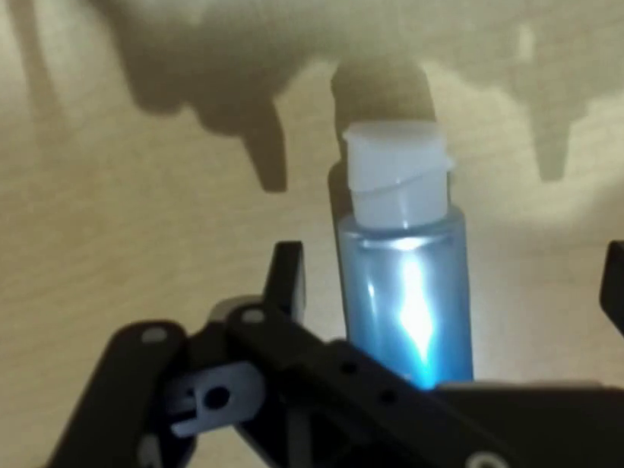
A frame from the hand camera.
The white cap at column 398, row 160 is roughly 32 millimetres across.
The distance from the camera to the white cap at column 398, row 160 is 165 millimetres.
